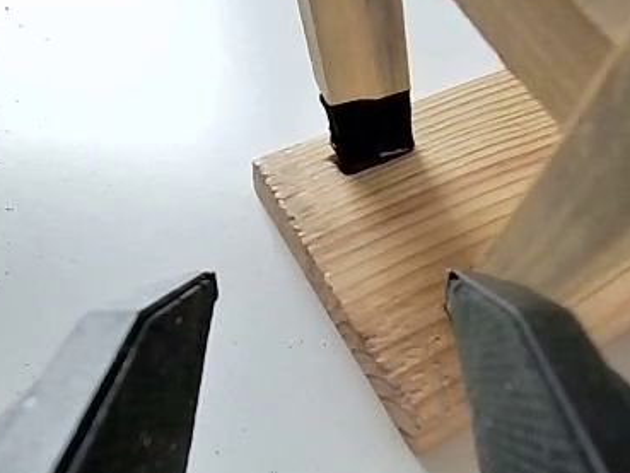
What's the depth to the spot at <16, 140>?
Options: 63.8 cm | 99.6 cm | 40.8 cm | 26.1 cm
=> 26.1 cm
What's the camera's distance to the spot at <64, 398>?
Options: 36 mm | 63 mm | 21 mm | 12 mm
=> 63 mm
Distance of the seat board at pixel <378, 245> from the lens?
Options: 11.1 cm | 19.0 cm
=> 19.0 cm
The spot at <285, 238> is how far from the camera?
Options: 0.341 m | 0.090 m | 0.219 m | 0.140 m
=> 0.219 m
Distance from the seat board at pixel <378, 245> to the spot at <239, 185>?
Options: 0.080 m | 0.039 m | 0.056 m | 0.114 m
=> 0.080 m
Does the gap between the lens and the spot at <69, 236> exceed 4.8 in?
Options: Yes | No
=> Yes
